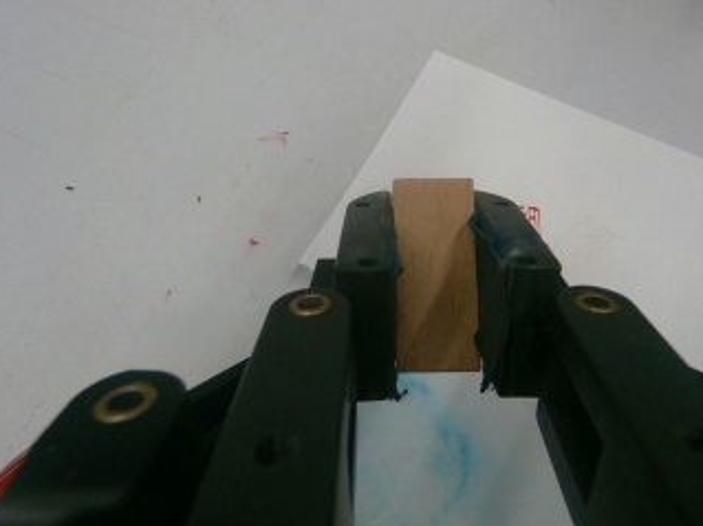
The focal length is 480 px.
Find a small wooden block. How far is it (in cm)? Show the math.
Position in the image: (433, 203)
Opposite edges: (433, 178), (438, 370)
Size in pixels = √((438 - 433)² + (370 - 178)²) = 192 px
Real size ≈ 3.9 cm
Distance = focal length · real size / size in pixels = 480 · 3.9 / 192 = 9.8 cm
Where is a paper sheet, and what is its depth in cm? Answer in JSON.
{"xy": [664, 229], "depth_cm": 16.7}
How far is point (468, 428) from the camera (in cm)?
15.2
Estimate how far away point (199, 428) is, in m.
0.066
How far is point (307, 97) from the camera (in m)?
0.189
